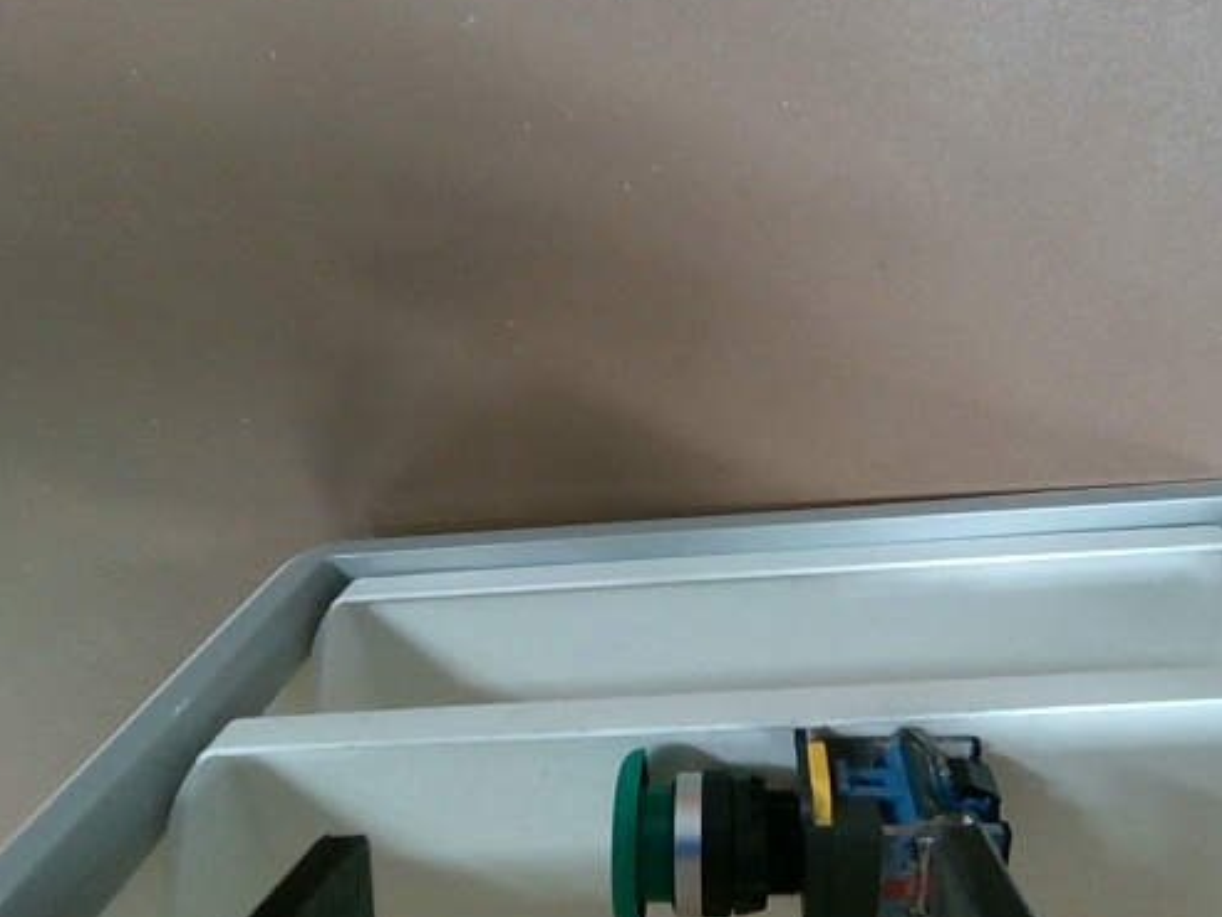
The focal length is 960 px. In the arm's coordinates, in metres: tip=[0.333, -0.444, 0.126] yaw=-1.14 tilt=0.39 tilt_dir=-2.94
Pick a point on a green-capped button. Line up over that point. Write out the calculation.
Green-capped button: pixel (784, 829)
Going straight down, the gripper lands at: (658, 852)
Offset right in the picture ≈ 0.022 m
Offset up in the picture ≈ -0.015 m (measured in the arm's xy plane; from this camera angle, the point appears above the landing spot)
Picture right, in the arm's axes = (cos(yaw), sin(yaw)) = (cos(-1.14), sin(-1.14)) = (0.418, -0.909)
Picture up, in the arm's axes = (-sin(yaw), cos(yaw)) = (0.909, 0.418)
Move = offset right · picture right + offset up · picture up = 0.022 · (0.418, -0.909) + (-0.015) · (0.909, 0.418) = (-0.004, -0.026) m
Goal = tip + move = (0.333, -0.444) + (-0.004, -0.026) = (0.329, -0.470) m
Length of the move = √((-0.004)² + (-0.026)²) = 0.026 m
Lined up already (within 0.02 m)? 0.026 ≥ 0.02, so no
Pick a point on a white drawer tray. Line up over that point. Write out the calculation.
White drawer tray: pixel (412, 804)
Going straight down, the gripper lands at: (658, 852)
Offset right in the picture ≈ -0.062 m
Offset up in the picture ≈ -0.030 m (measured in the arm's xy plane; from this camera angle, the point appears above the landing spot)
Picture right, in the arm's axes = (cos(yaw), sin(yaw)) = (cos(-1.14), sin(-1.14)) = (0.418, -0.909)
Picture up, in the arm's axes = (-sin(yaw), cos(yaw)) = (0.909, 0.418)
Move = offset right · picture right + offset up · picture up = -0.062 · (0.418, -0.909) + (-0.030) · (0.909, 0.418) = (-0.053, 0.044) m
Goal = tip + move = (0.333, -0.444) + (-0.053, 0.044) = (0.280, -0.400) m
Length of the move = √((-0.053)² + 0.044²) = 0.069 m
Lined up already (within 0.02 m)? 0.069 ≥ 0.02, so no
